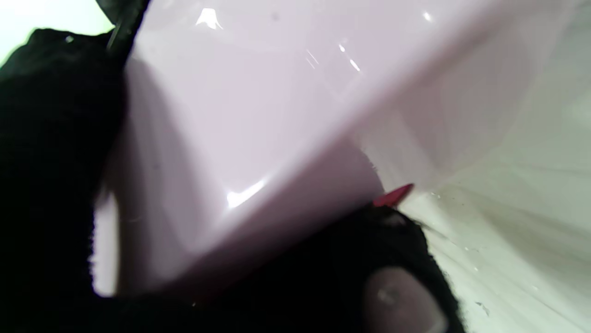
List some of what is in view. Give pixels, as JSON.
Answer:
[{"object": "glossy lilac box", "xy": [259, 116]}]

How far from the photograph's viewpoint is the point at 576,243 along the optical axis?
0.392ft

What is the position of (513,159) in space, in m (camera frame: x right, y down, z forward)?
(0.130, -0.007, 0.147)

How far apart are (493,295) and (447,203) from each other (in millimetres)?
75

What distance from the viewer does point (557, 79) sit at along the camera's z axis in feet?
0.38

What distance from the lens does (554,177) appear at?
0.411ft

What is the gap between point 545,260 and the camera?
137 mm

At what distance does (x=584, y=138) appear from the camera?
0.11 metres

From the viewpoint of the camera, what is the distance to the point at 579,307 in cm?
12.3

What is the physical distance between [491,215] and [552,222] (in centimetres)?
4.3

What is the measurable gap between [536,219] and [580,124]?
2.25 inches

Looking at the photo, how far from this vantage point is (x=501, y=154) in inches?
6.12

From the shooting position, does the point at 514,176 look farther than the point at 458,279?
No

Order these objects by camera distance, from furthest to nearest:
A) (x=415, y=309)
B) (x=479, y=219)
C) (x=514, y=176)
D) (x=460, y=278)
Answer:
(x=460, y=278), (x=479, y=219), (x=514, y=176), (x=415, y=309)

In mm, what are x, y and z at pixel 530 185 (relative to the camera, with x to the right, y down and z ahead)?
(133, 8, 139)

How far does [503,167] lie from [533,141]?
0.085 feet

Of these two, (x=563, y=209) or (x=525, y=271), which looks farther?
(x=525, y=271)

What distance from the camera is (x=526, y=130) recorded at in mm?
136
